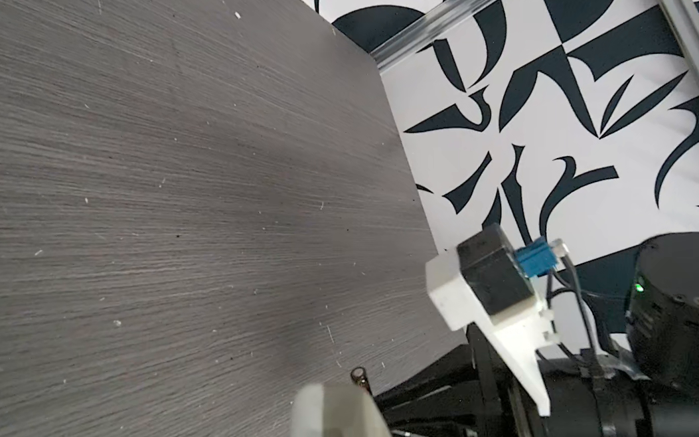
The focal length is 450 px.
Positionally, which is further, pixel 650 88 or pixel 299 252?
pixel 650 88

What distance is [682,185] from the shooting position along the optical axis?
651mm

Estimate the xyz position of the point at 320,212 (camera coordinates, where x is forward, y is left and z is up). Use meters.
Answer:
(0.486, 0.031, 0.005)

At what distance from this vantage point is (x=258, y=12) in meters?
0.531

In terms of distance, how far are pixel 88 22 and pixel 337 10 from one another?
0.505 meters

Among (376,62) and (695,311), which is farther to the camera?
(376,62)

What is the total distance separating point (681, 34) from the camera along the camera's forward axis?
0.645 m

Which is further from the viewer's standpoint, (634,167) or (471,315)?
(634,167)

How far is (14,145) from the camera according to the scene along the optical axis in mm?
241

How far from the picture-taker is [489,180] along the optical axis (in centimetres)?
79.0

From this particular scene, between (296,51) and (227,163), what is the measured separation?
0.252m

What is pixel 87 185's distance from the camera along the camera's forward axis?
0.268 metres

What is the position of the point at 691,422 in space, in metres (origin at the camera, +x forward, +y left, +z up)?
(0.227, -0.176, -0.099)

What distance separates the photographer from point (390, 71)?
89.9cm

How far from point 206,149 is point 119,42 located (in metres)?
0.094

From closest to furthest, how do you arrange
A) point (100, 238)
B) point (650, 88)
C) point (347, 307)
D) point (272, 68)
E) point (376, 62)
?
point (100, 238), point (347, 307), point (272, 68), point (650, 88), point (376, 62)

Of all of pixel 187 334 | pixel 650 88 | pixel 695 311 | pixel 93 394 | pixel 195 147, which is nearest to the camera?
pixel 695 311

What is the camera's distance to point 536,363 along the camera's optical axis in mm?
263

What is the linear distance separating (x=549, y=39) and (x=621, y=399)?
26.19 inches

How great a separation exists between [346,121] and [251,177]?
264 mm

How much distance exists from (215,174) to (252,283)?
0.293 ft

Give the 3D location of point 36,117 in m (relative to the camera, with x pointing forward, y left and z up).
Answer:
(0.258, 0.181, 0.054)

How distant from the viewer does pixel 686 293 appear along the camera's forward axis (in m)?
0.196
